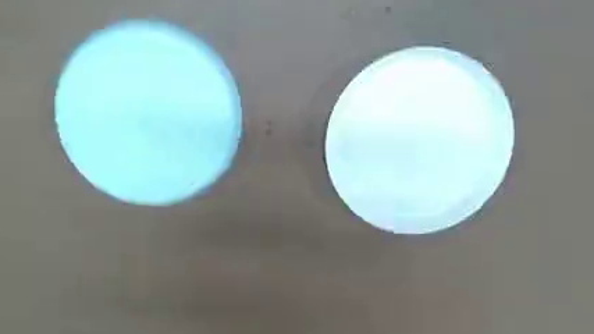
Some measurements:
**Question:** The white plate at <420, 139> doesn't move. Which way, right or left, does the blue plate at <146, 114> need to travel in the image to reach it?
**Answer:** right

**Question:** Does the white plate at <420, 139> have a width below 30 centimeters? Write 1 for yes and 0 for no.
**Answer:** 1

